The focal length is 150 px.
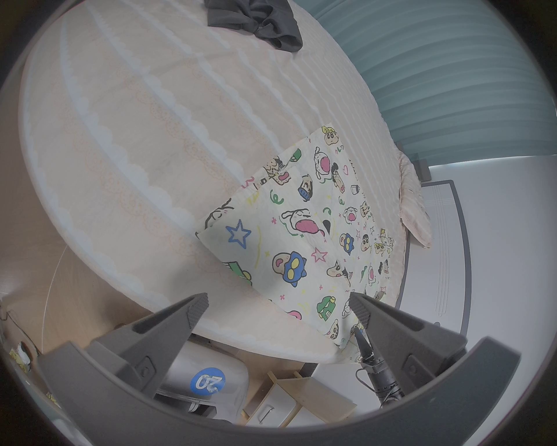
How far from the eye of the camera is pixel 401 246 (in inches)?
27.30

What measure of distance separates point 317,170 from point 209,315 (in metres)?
0.255

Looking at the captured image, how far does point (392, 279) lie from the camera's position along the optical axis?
21.78 inches

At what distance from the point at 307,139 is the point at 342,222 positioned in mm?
170

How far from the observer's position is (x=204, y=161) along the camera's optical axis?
137mm

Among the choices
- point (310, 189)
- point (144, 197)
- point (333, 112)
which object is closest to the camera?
point (144, 197)

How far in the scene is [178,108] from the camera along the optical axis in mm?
117

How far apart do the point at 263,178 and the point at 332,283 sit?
199mm

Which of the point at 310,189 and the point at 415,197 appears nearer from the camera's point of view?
the point at 310,189

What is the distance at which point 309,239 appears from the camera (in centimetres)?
19.5

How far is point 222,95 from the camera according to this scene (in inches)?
5.79

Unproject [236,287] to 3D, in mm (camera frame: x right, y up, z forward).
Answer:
(-44, -67, 148)

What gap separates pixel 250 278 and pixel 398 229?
0.849 m

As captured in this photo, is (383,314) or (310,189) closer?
(383,314)

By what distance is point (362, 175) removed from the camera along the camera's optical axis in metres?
0.377

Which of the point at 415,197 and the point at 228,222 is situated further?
the point at 415,197

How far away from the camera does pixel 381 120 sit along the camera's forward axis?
75.4 cm

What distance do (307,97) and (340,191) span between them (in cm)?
20.8

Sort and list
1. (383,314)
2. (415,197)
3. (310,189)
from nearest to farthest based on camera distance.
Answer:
1. (383,314)
2. (310,189)
3. (415,197)

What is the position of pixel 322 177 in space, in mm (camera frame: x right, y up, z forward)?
(75, 77, 244)

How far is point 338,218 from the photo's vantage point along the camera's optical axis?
27.8 centimetres

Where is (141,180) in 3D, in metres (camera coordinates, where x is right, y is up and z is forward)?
(-0.119, 0.037, 0.100)

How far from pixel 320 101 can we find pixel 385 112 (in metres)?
1.341
